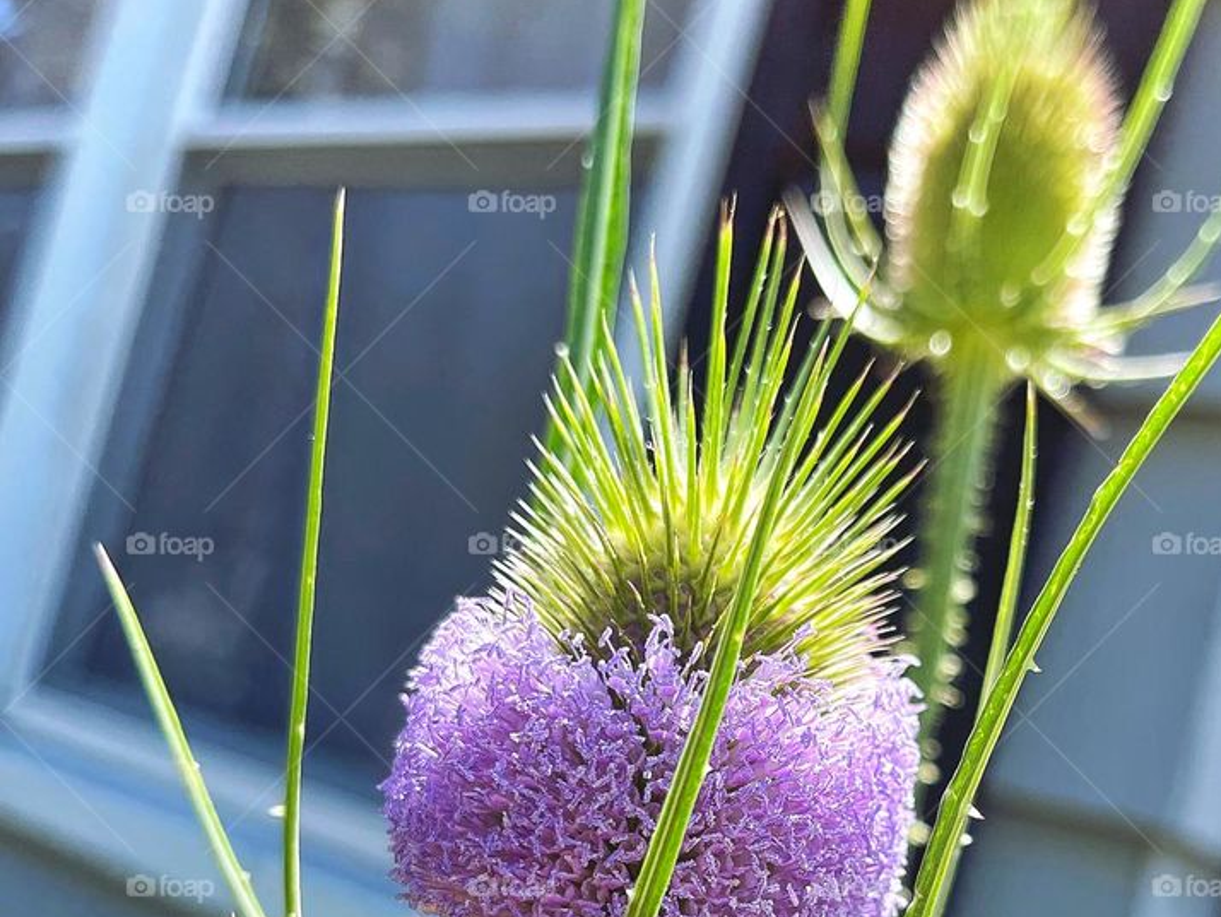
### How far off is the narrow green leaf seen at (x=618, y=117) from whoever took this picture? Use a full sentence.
The narrow green leaf seen at (x=618, y=117) appears at a camera distance of 18.6 centimetres.

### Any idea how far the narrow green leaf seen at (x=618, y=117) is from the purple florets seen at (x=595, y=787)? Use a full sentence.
The narrow green leaf seen at (x=618, y=117) and the purple florets seen at (x=595, y=787) are 5.2 centimetres apart.

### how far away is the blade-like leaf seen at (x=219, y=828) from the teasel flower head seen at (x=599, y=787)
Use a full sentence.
Measured in 3D, the distance from the teasel flower head seen at (x=599, y=787) to the blade-like leaf seen at (x=219, y=828) is 2.7 centimetres.

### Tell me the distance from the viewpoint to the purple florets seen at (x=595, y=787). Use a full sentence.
The purple florets seen at (x=595, y=787) has a depth from the camera of 17.8 centimetres.

